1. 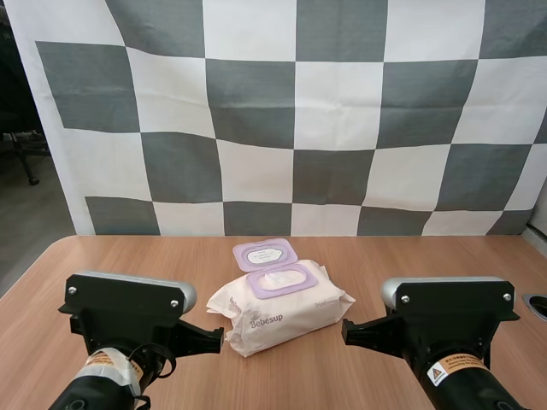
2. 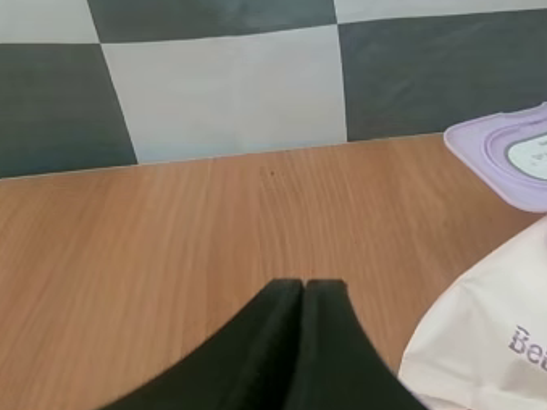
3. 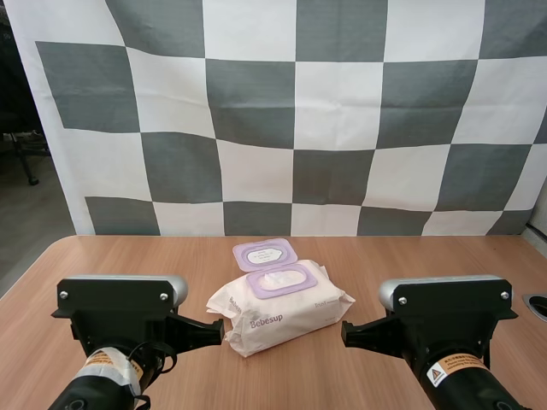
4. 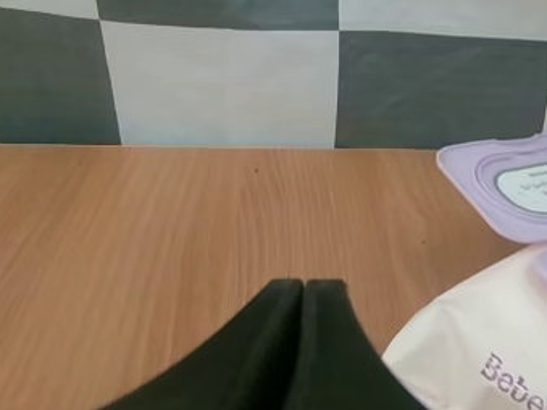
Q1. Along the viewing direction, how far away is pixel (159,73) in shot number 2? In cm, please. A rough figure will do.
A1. around 43 centimeters

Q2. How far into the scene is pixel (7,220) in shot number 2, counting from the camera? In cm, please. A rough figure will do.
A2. around 43 centimeters

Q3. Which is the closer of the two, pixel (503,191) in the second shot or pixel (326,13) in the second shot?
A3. pixel (503,191) in the second shot

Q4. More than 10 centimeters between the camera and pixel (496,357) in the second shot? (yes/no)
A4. yes

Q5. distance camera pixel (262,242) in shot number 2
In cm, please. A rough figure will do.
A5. around 37 centimeters

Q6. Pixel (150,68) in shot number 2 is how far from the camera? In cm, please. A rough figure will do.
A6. around 43 centimeters

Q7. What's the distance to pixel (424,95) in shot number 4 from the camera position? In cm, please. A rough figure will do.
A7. around 44 centimeters

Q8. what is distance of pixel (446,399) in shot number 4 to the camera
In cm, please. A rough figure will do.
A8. around 23 centimeters

